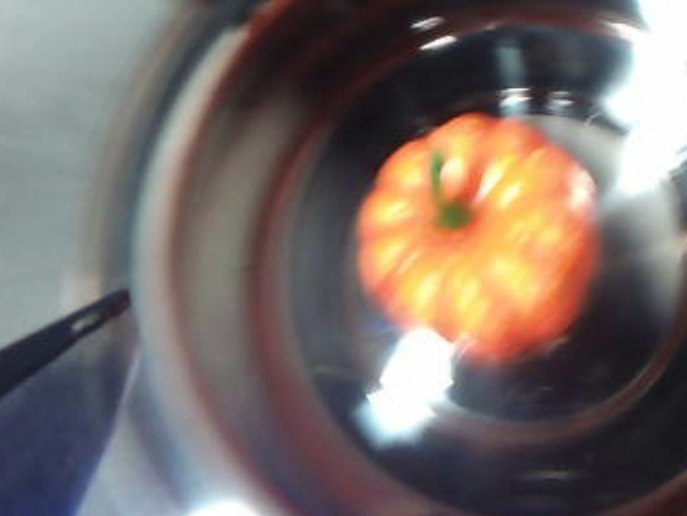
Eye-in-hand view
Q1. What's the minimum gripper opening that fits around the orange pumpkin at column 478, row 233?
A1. 7.6 cm

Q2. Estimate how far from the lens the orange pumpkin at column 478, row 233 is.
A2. 24.9 cm

